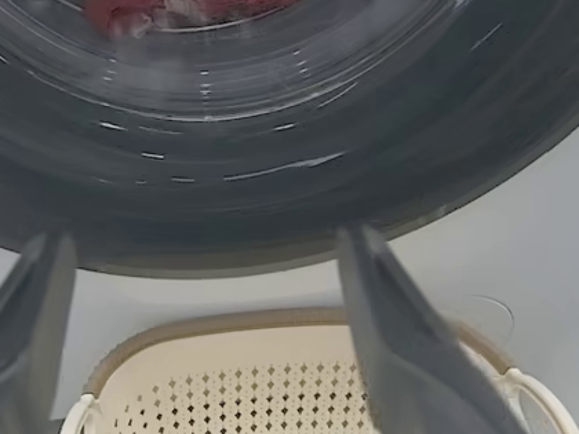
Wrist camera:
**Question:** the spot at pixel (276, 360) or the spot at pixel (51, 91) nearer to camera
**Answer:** spot at pixel (51, 91)

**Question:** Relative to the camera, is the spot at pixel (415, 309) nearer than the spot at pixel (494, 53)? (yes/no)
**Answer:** yes

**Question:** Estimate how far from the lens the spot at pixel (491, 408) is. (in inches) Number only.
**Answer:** 2.9

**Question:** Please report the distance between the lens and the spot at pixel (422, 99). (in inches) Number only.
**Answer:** 13.3

